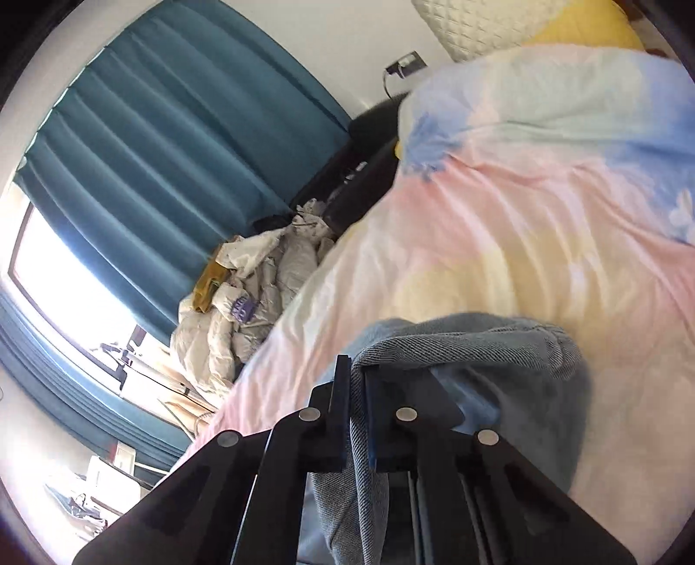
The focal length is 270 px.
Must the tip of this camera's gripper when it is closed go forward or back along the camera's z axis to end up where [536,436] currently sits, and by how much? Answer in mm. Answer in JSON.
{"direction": "forward", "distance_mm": 26}

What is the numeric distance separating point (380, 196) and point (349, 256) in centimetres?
43.2

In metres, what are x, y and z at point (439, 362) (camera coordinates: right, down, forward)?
(0.037, 0.030, 0.108)

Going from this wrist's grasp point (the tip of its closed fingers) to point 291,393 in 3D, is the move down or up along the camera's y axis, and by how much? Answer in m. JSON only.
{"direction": "down", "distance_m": 0.132}

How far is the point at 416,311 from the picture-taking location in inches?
14.23

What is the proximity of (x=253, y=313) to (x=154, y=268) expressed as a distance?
0.75m

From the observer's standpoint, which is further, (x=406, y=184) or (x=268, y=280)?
(x=268, y=280)

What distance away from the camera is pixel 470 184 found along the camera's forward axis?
1.336 ft

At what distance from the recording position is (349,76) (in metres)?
1.05

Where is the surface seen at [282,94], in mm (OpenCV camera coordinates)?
(-404, -1133, 1176)

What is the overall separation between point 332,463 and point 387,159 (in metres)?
0.92

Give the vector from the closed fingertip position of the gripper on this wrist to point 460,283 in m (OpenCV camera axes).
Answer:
(0.140, -0.048, 0.206)

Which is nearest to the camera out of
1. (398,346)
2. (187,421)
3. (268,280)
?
(398,346)

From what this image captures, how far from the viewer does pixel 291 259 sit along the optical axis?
99.4 cm

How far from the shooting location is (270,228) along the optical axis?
4.182ft

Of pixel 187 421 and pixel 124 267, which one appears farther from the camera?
pixel 187 421

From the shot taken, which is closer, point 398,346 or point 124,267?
point 398,346

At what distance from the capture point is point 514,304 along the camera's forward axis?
266 mm

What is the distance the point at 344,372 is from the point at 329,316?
35.6 centimetres

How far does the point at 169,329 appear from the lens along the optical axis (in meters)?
1.24

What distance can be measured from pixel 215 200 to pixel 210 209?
5.7 centimetres

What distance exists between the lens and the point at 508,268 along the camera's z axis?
0.29 meters

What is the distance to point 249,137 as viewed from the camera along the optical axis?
1.18 metres

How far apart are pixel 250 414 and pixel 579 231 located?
60.4 centimetres

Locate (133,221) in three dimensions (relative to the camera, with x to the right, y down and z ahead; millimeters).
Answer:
(-1164, -377, 1010)

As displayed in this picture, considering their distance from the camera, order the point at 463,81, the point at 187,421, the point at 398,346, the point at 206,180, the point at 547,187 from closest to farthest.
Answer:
1. the point at 398,346
2. the point at 547,187
3. the point at 463,81
4. the point at 206,180
5. the point at 187,421

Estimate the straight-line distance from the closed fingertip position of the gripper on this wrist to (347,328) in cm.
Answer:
29.6
